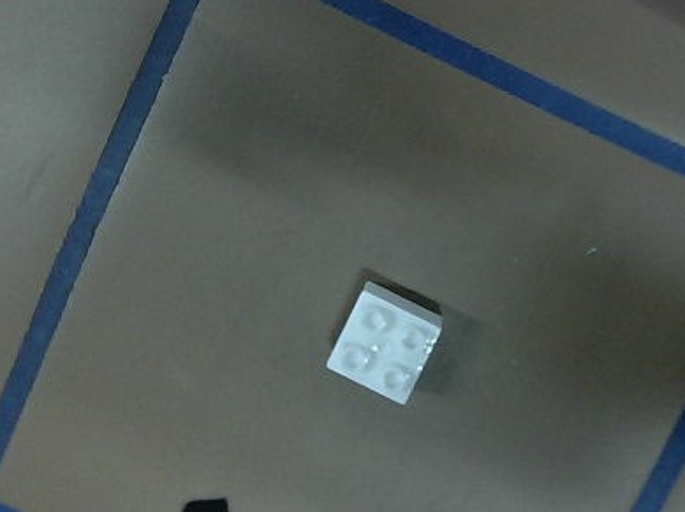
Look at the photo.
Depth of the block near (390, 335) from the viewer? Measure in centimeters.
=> 29.1 cm
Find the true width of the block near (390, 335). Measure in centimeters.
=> 3.1 cm
